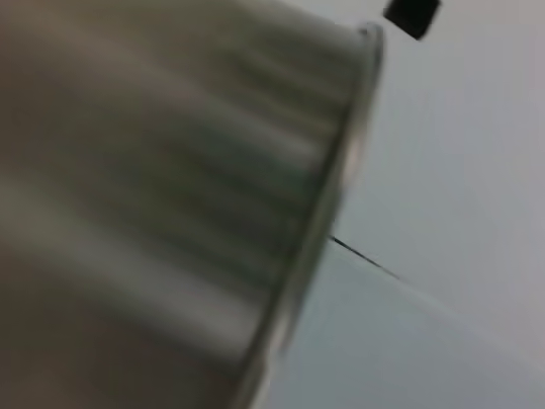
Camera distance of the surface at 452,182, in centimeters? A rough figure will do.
84 cm
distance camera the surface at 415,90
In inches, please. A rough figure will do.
31 in
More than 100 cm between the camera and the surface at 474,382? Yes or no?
no
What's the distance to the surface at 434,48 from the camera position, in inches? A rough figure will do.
30 in
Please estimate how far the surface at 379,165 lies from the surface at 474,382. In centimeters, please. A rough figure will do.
31 cm
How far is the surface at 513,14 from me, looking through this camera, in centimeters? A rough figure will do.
73 cm
